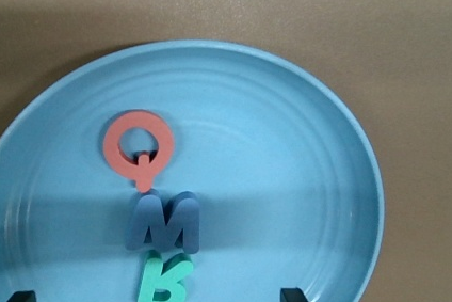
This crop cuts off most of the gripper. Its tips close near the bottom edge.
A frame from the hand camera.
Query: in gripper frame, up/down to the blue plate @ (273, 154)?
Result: 50 millimeters up
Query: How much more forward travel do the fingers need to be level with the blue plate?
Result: 49 millimeters
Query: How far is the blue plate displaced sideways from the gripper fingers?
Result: 55 millimeters right
